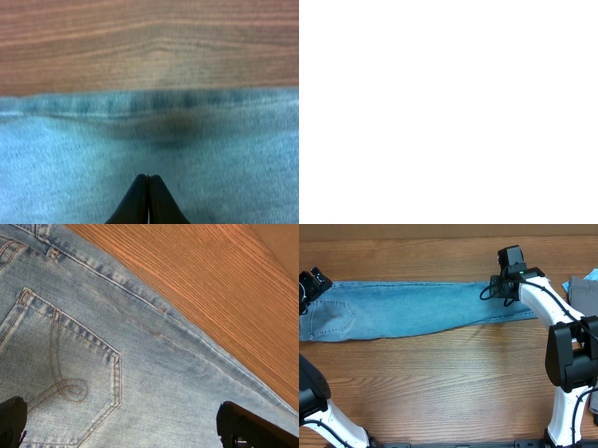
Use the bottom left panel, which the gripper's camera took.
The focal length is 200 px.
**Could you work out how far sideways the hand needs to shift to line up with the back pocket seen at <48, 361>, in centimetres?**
8.1 centimetres to the left

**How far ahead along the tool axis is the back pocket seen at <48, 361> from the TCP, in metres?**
0.114 metres

